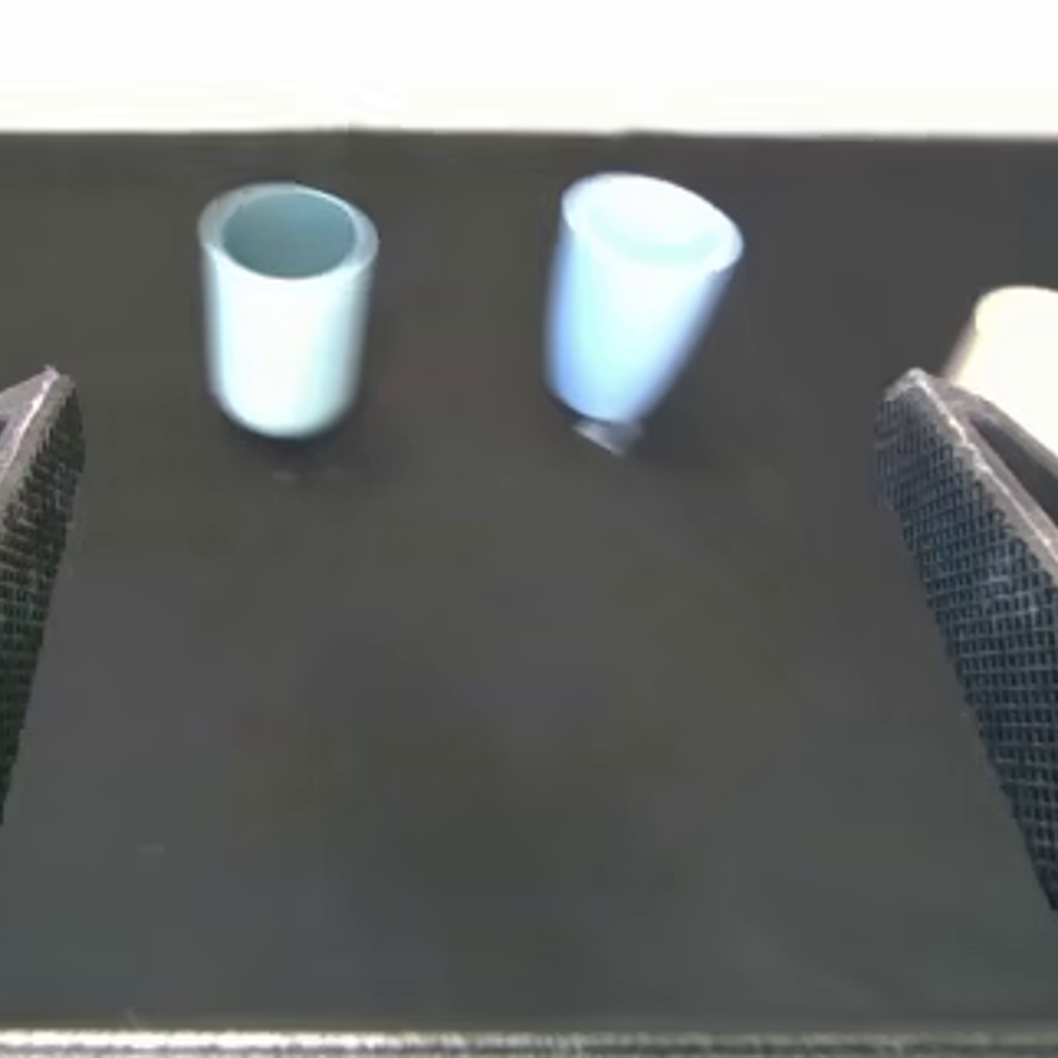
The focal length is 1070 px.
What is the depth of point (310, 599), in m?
0.45
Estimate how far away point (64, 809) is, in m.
0.38
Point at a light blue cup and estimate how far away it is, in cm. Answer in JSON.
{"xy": [652, 274], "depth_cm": 46.3}
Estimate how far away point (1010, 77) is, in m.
0.75
